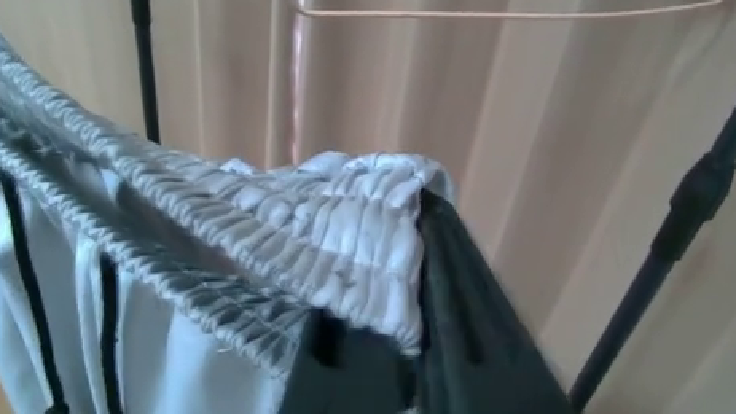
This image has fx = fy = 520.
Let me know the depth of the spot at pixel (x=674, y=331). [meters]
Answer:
0.691 m
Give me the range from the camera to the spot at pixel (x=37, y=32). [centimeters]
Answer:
106.6 cm
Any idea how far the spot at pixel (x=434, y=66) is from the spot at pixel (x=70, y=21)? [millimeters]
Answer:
720 mm
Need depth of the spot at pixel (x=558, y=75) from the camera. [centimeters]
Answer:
61.5 cm
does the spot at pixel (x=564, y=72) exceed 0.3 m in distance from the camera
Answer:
yes
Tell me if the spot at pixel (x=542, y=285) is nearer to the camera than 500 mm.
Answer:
no
